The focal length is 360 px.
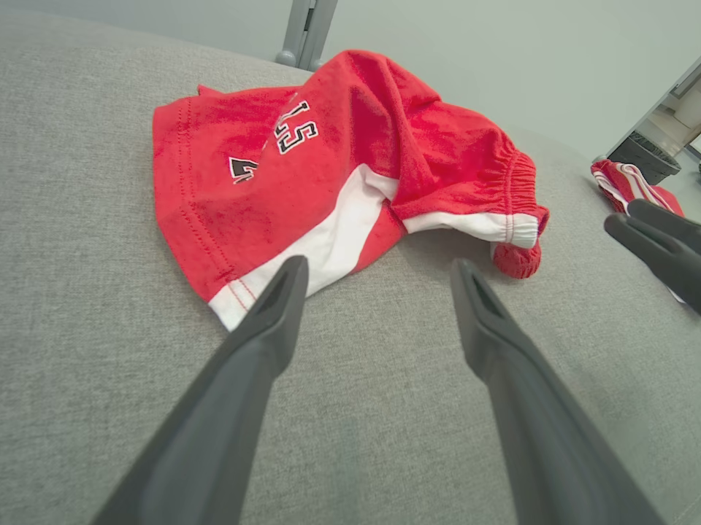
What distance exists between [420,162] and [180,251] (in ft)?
0.458

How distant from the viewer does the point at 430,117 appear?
23.1cm

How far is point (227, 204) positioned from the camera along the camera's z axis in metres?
0.165

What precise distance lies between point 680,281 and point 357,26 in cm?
73.5

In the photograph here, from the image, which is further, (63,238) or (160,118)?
(160,118)

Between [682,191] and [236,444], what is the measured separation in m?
2.951

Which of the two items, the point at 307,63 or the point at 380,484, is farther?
the point at 307,63

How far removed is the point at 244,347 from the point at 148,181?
0.162 metres

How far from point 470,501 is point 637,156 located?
1310 millimetres

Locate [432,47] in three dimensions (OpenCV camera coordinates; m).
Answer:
(0.178, -0.467, 0.738)

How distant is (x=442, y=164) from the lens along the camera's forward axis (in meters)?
0.224

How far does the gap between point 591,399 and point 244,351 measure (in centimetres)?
24.7

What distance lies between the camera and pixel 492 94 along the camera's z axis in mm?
859

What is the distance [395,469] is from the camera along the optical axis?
6.24 inches

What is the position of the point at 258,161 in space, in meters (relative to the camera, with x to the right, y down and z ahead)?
(-0.046, -0.051, 0.180)

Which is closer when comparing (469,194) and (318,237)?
(318,237)

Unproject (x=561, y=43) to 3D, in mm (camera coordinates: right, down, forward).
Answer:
(498, -520, 781)

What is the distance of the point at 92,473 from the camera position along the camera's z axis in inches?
4.79

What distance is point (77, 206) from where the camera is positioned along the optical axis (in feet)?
0.564

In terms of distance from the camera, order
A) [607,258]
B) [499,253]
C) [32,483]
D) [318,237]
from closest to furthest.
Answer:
1. [32,483]
2. [318,237]
3. [499,253]
4. [607,258]

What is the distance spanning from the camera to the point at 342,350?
17.8 cm

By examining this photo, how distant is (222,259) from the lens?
0.535 feet

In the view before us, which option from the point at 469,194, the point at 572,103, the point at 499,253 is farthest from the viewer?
the point at 572,103
